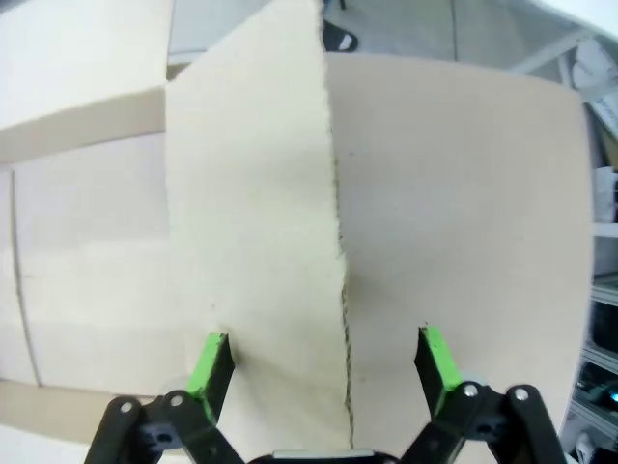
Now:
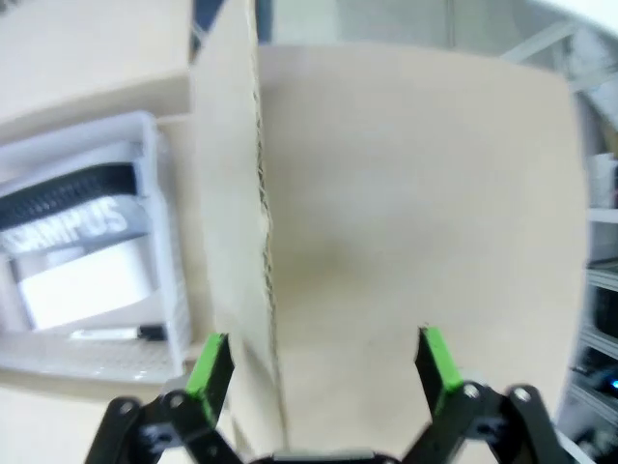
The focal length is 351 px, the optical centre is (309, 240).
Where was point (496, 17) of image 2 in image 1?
[500, 27]
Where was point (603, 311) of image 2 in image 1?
[602, 327]
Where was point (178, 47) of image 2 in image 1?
[157, 60]
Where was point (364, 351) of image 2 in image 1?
[357, 383]
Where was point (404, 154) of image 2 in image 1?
[404, 176]
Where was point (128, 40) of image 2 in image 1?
[106, 51]
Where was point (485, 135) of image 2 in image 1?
[491, 156]
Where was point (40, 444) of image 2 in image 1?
out of view
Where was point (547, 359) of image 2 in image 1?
[547, 388]
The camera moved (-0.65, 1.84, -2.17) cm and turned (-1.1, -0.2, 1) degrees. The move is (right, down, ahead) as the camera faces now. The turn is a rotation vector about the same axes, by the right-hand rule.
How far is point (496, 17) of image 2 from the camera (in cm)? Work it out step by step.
Match in image 1: (500, 27)
Lens distortion: too large to triangulate
Depth by eye: about 104.5 cm
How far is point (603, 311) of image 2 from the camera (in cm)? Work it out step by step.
Match in image 1: (602, 327)
Lens distortion: too large to triangulate
Depth by eye: about 107.8 cm
